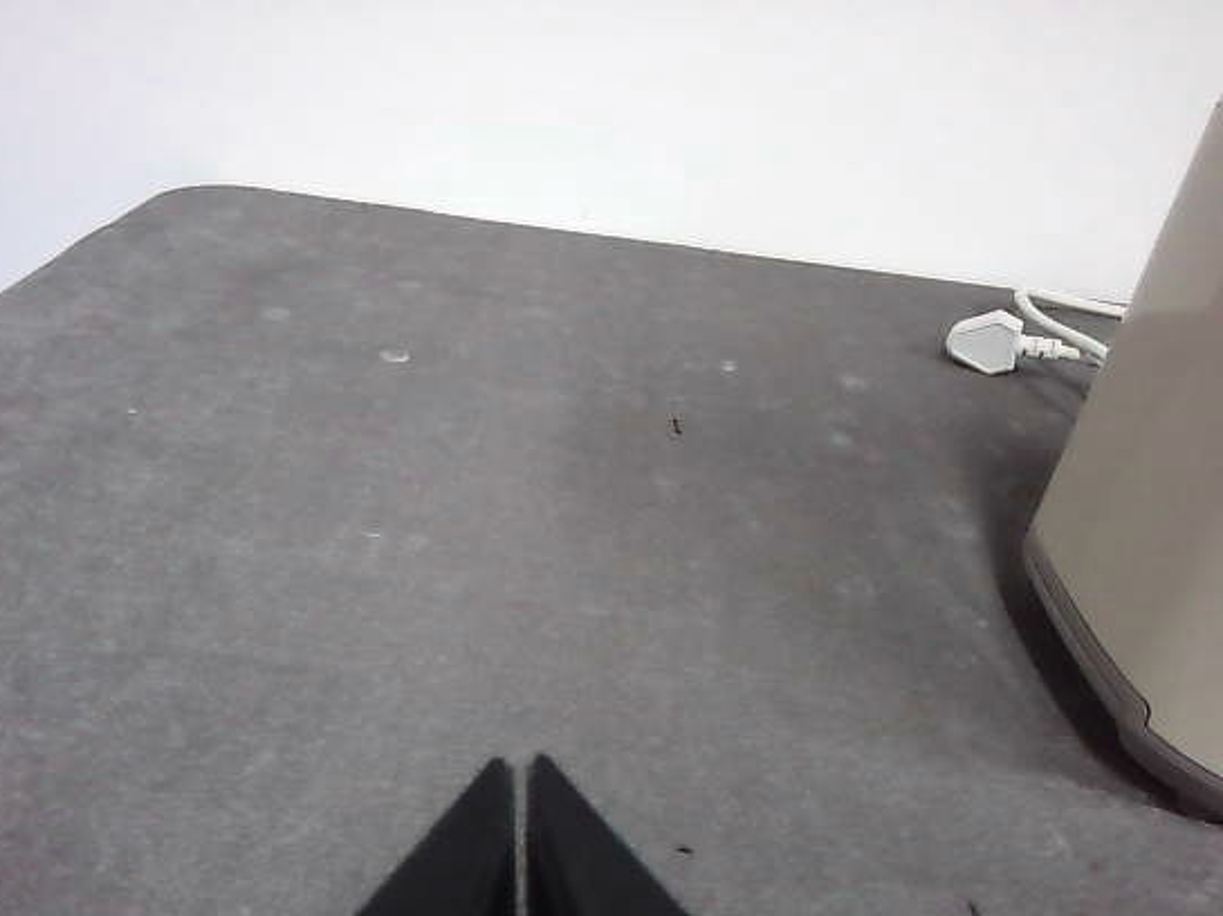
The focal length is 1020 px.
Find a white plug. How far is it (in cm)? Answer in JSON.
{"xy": [986, 342], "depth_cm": 57.1}
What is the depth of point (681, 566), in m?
0.381
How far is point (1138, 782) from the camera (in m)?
0.306
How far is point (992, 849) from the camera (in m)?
0.279
